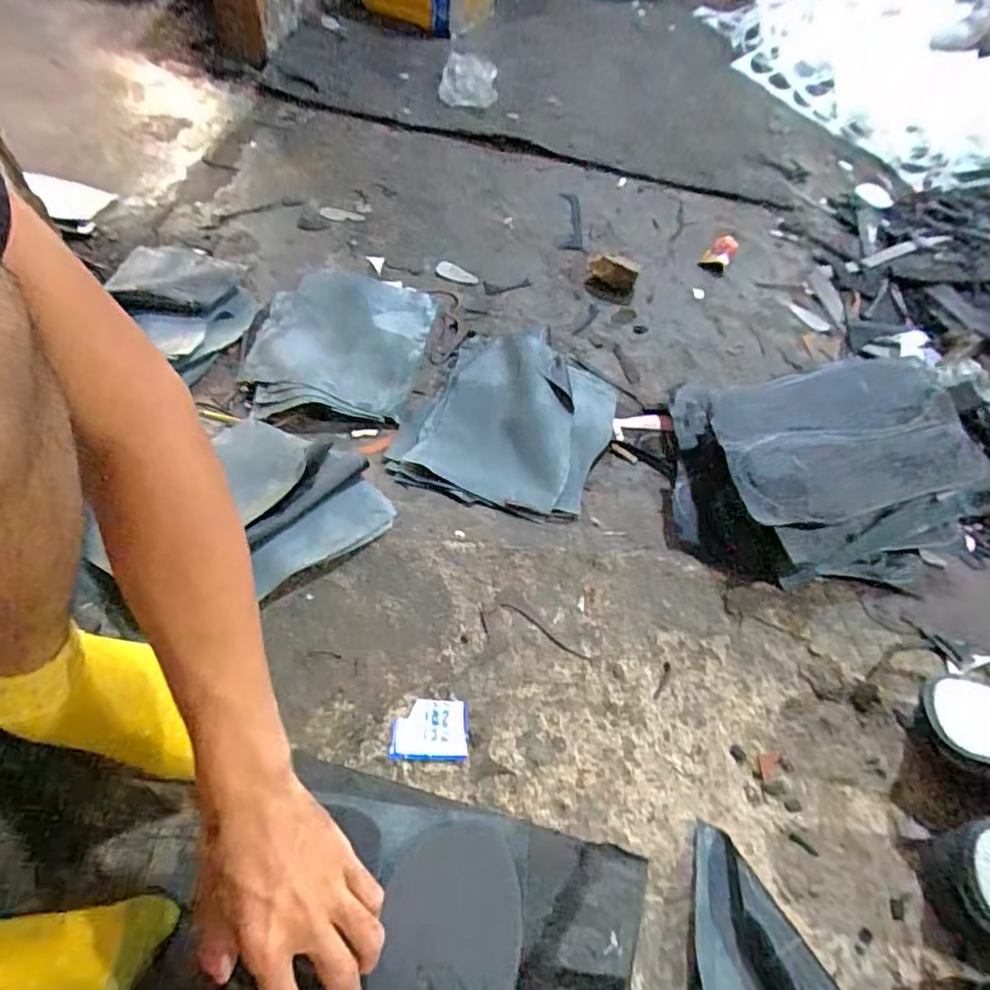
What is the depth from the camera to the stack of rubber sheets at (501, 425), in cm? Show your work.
Edge pixels: (399, 426), (582, 502)
True size across the view ≈ 25.8 cm
Size in the image = √((582 - 399)² + (502 - 426)²) = 198 px
Focal length ≈ 590 px
Distance = focal length × true size / size in the image = 590 × 25.8 / 198 = 76.9 cm
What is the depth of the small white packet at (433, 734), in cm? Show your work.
Edge pixels: (390, 730), (468, 730)
True size across the view ≈ 6.8 cm
Size in the image = 468 - 390 = 78 px
Distance = focal length × true size / size in the image = 590 × 6.8 / 78 = 51.4 cm
